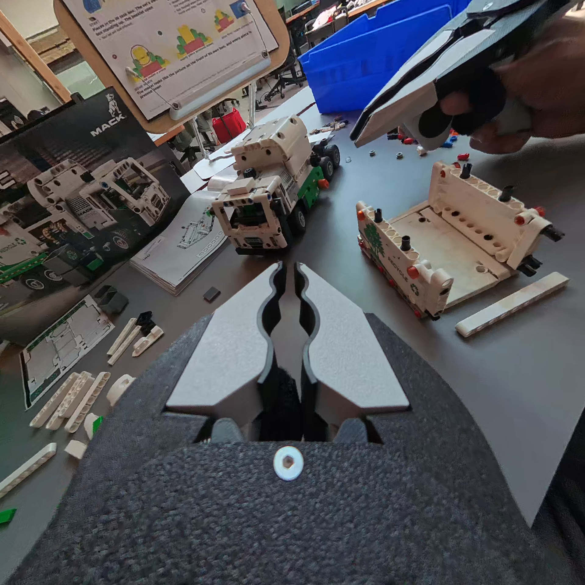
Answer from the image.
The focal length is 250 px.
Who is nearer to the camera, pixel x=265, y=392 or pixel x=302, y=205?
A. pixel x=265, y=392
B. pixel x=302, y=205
A
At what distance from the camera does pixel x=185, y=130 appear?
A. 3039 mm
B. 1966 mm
A
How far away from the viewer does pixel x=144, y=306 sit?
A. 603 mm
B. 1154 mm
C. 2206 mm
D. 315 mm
D
